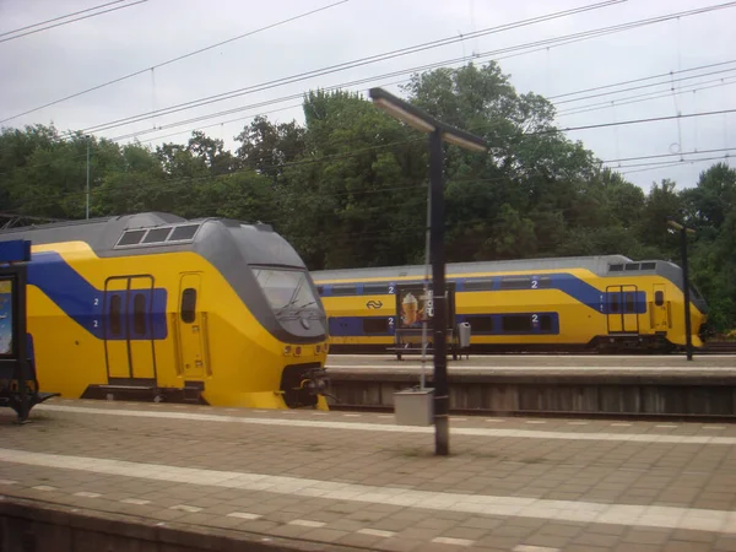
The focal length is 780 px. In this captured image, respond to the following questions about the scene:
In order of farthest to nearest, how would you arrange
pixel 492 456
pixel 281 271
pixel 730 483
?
pixel 281 271 > pixel 492 456 > pixel 730 483

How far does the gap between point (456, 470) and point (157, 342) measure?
26.5 feet

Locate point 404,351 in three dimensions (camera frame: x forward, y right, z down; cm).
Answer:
(2625, 122, 254)

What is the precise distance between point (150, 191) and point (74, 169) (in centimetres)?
730

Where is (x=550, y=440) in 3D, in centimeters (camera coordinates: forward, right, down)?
(951, 222, 201)

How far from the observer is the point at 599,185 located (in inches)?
2263

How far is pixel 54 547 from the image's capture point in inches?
259

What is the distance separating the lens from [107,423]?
1166 centimetres

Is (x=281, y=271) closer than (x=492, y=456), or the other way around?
(x=492, y=456)

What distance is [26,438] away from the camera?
10531mm

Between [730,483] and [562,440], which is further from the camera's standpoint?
[562,440]

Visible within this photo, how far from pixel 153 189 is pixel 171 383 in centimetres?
2006

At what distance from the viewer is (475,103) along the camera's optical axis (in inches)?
2021

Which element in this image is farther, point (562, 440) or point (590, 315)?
point (590, 315)

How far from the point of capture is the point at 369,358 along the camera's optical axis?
29.2m

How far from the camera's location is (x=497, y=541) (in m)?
5.40

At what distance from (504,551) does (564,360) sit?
2070 cm

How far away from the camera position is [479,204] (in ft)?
143

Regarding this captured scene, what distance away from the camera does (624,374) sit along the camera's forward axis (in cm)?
1700

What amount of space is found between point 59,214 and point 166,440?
31.2 m

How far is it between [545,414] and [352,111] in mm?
37738

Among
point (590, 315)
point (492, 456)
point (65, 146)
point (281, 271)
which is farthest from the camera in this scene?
point (65, 146)

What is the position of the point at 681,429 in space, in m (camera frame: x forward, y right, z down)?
(10.23, 4.11, 2.02)
